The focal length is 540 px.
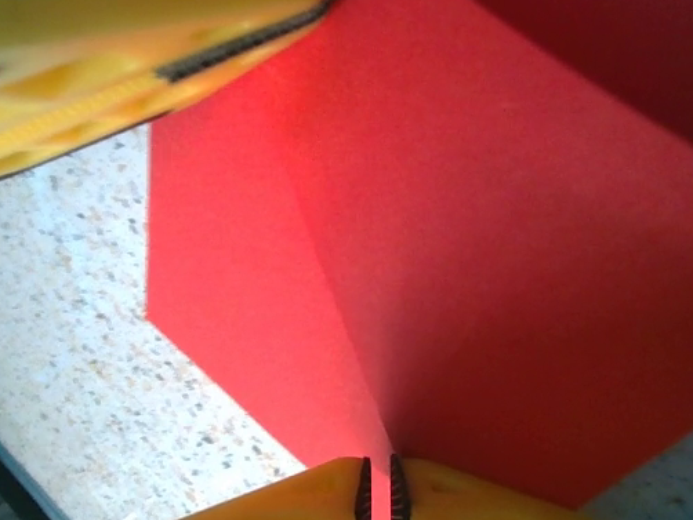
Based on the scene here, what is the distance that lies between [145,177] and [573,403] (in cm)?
9.2

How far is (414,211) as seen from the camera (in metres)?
0.07

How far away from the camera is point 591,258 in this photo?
6.0 centimetres

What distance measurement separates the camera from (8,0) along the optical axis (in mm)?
38

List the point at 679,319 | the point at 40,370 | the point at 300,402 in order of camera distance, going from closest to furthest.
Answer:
1. the point at 679,319
2. the point at 300,402
3. the point at 40,370

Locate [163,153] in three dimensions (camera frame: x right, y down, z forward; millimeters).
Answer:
(-35, -20, 107)

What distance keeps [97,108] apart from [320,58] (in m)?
0.03

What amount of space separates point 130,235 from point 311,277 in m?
0.06

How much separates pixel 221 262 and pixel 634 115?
7.7 cm

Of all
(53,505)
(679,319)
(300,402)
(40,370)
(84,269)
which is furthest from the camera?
(53,505)

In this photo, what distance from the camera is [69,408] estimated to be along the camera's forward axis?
0.663ft

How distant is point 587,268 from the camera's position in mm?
61

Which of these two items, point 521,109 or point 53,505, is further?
point 53,505

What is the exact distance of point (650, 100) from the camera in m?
0.05

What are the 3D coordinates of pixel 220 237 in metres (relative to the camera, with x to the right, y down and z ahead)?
(-0.024, -0.004, 0.104)

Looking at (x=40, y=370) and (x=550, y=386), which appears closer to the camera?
(x=550, y=386)

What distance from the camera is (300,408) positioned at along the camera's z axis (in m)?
0.11

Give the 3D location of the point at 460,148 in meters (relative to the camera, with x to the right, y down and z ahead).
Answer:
(0.014, -0.014, 0.066)

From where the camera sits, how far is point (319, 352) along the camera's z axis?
96 mm

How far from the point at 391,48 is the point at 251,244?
0.04m

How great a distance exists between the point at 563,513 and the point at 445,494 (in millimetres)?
16

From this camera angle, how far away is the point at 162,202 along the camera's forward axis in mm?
114

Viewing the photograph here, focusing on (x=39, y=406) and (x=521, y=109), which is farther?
(x=39, y=406)
